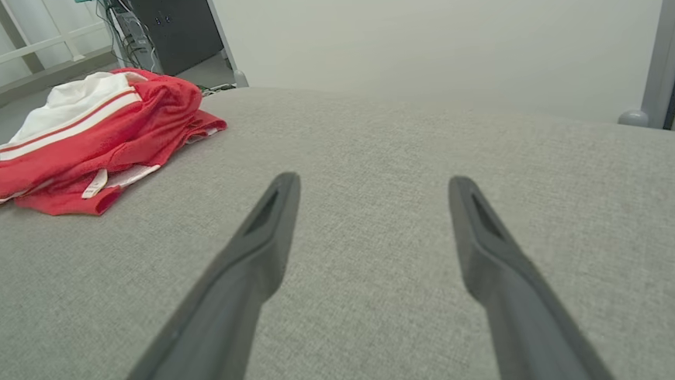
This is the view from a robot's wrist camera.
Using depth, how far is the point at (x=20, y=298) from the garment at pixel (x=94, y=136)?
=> 6.2in
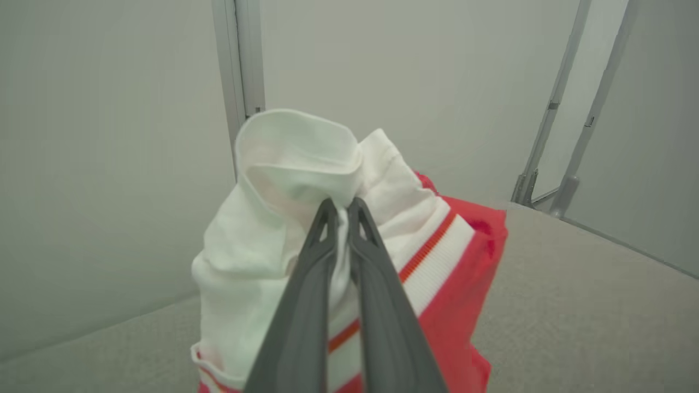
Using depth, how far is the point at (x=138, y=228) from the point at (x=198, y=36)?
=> 12.6in
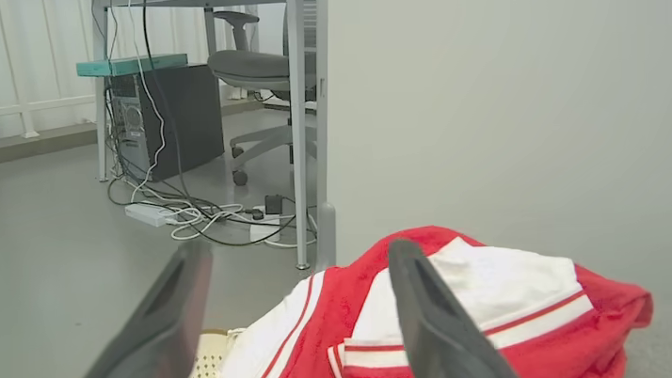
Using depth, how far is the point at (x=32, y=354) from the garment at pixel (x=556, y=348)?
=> 42.0in
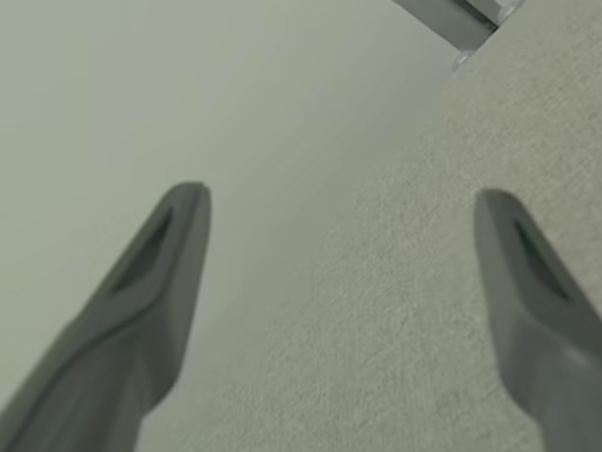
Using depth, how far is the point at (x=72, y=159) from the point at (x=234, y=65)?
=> 9.7in
